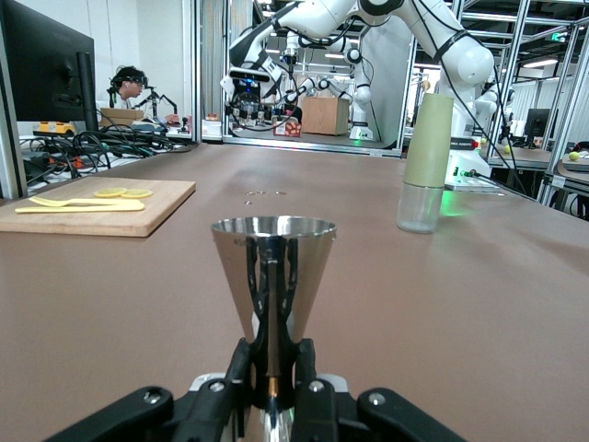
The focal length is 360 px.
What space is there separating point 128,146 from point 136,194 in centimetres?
73.6

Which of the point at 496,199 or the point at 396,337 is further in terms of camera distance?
the point at 496,199

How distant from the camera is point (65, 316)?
318 millimetres

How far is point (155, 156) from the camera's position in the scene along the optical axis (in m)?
1.30

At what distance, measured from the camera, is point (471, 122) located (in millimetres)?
1072

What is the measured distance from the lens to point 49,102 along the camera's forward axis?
1.15 m

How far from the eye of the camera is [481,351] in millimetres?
311

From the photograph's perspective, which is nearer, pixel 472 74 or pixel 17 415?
pixel 17 415

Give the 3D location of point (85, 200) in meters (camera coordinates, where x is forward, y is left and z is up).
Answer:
(0.577, 0.346, 0.040)

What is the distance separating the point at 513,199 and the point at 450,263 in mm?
636

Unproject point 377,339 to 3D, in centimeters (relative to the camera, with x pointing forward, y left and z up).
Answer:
(31.9, -7.2, -10.3)

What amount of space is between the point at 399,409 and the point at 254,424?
0.06 metres

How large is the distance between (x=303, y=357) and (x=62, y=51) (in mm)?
1462

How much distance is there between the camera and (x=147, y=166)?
43.15 inches

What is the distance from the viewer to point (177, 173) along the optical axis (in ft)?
3.32

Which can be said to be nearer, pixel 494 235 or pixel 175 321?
pixel 175 321

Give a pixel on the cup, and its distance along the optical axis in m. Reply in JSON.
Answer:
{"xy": [273, 267], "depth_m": 0.110}

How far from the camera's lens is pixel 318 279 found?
0.12 m
